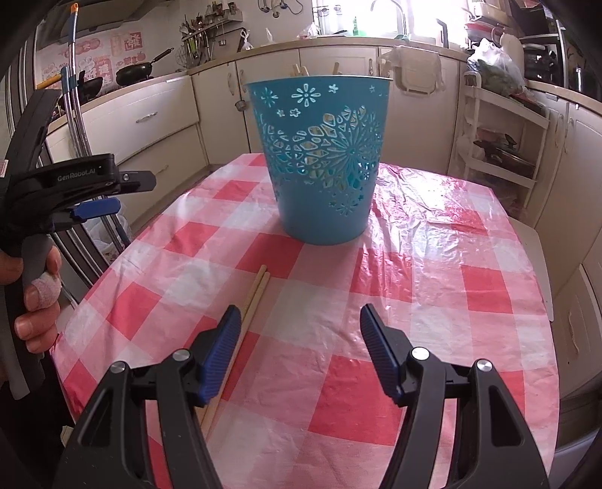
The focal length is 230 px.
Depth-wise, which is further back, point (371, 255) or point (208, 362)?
point (371, 255)
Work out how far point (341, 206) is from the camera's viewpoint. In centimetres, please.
19.6 cm
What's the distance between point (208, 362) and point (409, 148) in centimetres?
114.3 cm
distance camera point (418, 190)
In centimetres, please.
29.5 cm
